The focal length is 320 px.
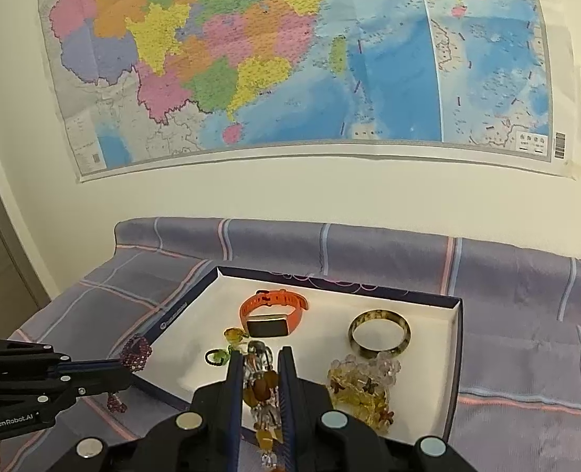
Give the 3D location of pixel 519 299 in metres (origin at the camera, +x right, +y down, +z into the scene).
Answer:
(0.285, 0.065, 0.319)

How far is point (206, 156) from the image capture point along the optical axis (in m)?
0.479

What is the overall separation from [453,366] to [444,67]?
0.963 ft

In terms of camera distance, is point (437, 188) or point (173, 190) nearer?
point (437, 188)

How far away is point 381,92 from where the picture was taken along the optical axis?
326 millimetres

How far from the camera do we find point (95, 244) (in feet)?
2.612

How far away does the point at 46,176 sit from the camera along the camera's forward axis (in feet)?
2.530

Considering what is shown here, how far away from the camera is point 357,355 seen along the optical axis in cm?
27.5

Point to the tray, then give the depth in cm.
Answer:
(453, 390), 20.3 cm

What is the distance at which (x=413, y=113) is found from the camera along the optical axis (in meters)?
0.323

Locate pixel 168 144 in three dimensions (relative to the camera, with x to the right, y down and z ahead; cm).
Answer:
(-20.2, -16.0, 50.3)

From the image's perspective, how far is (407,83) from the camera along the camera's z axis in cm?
30.9

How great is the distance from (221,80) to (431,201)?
0.315m

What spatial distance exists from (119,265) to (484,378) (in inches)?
22.01

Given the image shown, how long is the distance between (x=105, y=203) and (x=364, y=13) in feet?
2.198

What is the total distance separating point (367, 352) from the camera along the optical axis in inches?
10.60

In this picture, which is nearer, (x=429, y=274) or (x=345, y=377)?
(x=345, y=377)

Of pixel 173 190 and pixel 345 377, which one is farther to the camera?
pixel 173 190
